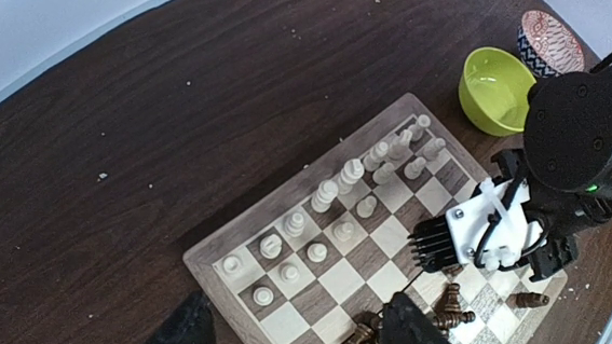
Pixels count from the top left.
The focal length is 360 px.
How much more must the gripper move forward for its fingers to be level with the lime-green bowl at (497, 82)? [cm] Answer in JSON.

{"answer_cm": 34.0}

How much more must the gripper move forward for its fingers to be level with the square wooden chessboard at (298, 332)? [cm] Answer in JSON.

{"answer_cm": 10.8}

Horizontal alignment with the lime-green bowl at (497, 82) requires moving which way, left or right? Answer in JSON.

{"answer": "right"}

